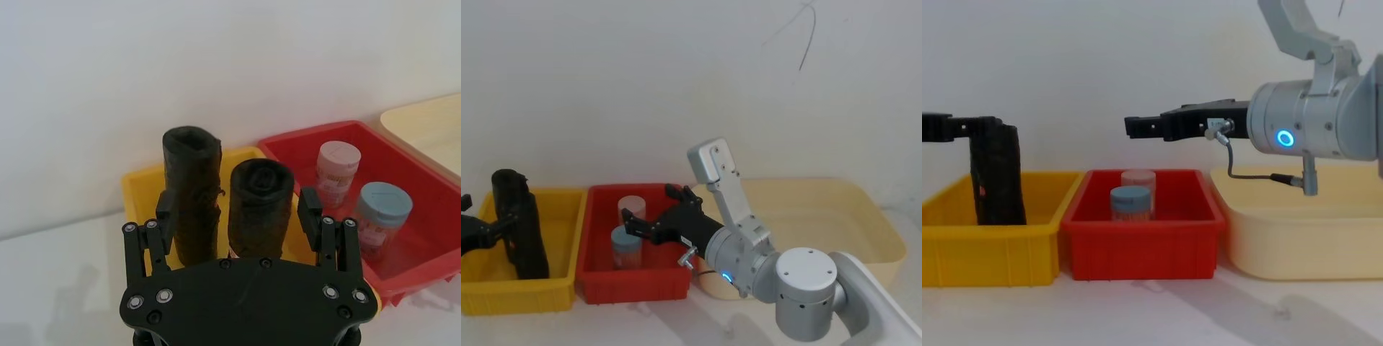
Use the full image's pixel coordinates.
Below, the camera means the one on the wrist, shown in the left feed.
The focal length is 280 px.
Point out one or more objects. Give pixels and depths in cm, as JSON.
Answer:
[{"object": "marked roll", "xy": [191, 198], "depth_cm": 24.7}, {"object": "bag", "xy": [258, 212], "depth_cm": 18.3}]

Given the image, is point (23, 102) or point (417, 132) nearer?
point (23, 102)

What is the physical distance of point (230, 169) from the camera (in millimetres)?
398

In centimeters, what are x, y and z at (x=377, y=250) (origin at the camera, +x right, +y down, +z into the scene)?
(16.7, 8.7, 32.0)

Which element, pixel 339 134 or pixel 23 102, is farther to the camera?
pixel 339 134

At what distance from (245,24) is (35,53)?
0.20 m

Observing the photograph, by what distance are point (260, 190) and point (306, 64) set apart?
0.817ft

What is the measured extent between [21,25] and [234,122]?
9.14 inches

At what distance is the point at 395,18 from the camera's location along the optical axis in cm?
38.1

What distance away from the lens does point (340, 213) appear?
405 millimetres

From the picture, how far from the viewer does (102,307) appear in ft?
0.96

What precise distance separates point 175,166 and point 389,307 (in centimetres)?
27.0

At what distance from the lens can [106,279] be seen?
0.32m

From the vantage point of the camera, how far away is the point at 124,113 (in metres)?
0.30

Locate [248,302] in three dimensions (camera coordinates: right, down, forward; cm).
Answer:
(0.7, 4.7, 10.3)

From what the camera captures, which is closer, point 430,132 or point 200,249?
point 200,249

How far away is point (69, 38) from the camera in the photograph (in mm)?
245

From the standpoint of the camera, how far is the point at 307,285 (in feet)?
0.36
